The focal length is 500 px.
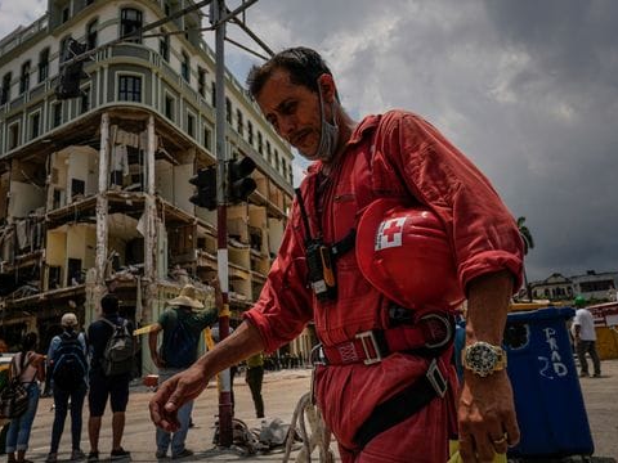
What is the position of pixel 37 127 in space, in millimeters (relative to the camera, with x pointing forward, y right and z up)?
(30735, -16290, 6240)

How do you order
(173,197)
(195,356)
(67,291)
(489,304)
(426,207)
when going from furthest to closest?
(173,197)
(67,291)
(195,356)
(426,207)
(489,304)

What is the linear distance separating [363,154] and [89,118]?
28.8 meters

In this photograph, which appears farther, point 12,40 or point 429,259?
point 12,40

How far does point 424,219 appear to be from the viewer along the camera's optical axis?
4.21 feet

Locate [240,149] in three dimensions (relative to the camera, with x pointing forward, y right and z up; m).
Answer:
(35.64, -4.83, 5.77)

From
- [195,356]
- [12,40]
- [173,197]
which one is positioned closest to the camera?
[195,356]

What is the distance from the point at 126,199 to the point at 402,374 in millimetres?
26312

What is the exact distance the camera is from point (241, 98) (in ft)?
125

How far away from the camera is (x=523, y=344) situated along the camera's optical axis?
4.03 metres

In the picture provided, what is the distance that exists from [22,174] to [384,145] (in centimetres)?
3462

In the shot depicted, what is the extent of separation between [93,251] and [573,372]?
1095 inches

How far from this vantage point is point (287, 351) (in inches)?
1523

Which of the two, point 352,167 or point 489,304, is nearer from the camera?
point 489,304

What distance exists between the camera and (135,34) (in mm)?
9195

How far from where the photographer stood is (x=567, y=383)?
150 inches

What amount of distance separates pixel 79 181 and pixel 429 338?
2968 centimetres

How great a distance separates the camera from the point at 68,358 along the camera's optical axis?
655 centimetres

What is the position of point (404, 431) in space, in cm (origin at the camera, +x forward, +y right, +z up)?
(122, 23, -49)

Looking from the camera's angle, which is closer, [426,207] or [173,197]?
[426,207]

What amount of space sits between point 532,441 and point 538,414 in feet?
0.69

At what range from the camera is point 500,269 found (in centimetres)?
108

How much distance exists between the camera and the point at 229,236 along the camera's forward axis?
34.5m
